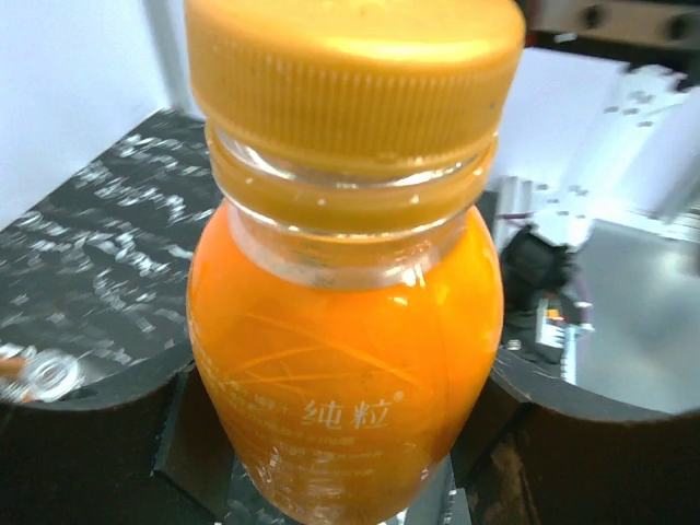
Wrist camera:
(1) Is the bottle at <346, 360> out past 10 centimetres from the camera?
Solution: no
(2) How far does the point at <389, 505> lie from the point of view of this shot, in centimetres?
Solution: It's about 10.3 centimetres away.
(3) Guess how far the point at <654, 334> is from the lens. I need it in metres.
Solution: 0.617 metres or so.
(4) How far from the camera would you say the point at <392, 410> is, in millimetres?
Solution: 71 millimetres from the camera.
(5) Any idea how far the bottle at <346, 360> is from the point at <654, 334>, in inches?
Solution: My estimate is 28.0 inches.
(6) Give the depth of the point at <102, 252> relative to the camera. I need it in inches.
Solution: Looks like 25.6 inches.
